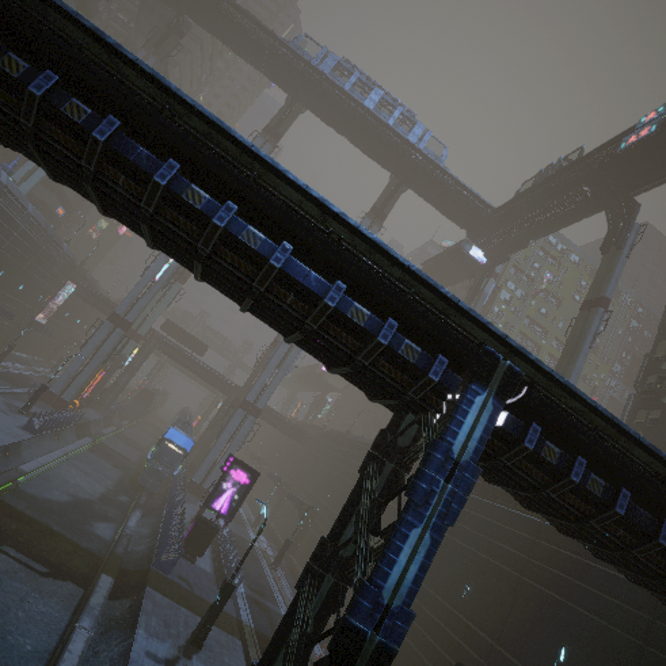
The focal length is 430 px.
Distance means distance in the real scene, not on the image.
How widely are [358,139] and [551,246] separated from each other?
42352mm

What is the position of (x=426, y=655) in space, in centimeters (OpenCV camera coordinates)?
(480, 1680, 2382)

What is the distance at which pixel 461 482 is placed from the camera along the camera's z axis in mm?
9128

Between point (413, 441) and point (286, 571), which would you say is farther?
point (286, 571)

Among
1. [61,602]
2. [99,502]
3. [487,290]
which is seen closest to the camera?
[61,602]

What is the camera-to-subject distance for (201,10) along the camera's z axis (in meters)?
44.3

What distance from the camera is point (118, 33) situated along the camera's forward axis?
57.2m

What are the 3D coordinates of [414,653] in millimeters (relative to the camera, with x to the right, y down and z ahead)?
(4305, 17232, 24599)

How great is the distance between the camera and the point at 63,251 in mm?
49128

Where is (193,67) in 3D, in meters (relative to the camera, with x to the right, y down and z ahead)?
(-23.46, -44.52, 69.30)

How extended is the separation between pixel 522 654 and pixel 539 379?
16.6m

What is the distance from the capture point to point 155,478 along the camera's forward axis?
3519 cm

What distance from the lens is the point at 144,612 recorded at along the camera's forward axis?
671 inches

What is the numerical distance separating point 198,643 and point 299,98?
1963 inches

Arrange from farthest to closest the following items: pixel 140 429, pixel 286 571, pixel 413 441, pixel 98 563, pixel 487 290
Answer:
1. pixel 140 429
2. pixel 487 290
3. pixel 286 571
4. pixel 98 563
5. pixel 413 441

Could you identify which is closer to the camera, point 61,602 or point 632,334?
point 61,602

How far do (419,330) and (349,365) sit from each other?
1.69m

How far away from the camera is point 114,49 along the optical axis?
296 inches

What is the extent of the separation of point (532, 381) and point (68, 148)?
10.7 meters

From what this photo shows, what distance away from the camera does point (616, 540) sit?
10833 millimetres

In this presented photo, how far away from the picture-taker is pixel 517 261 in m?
70.8

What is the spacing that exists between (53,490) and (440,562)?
23475mm

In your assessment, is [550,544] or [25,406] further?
[25,406]
